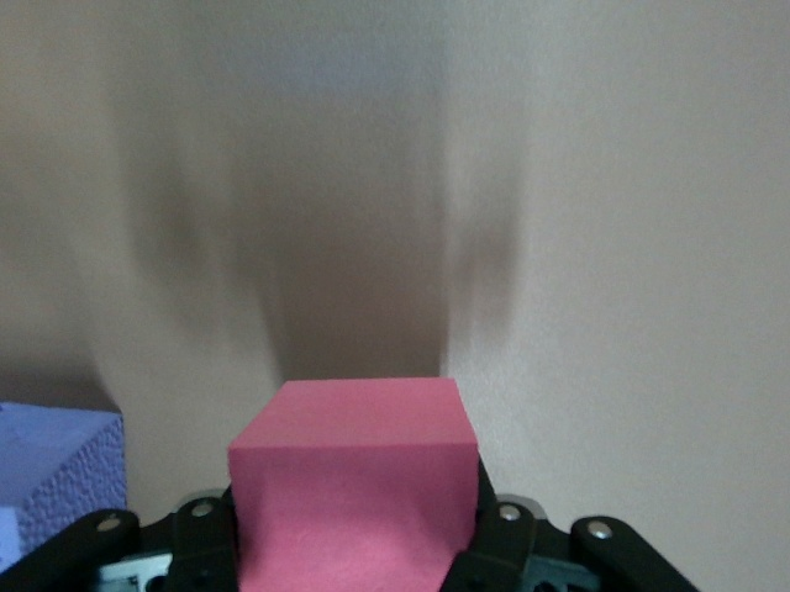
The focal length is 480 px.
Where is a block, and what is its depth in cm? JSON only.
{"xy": [354, 471], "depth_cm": 11.4}
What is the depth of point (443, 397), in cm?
14.8
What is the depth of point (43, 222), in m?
0.181
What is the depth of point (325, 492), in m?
0.115
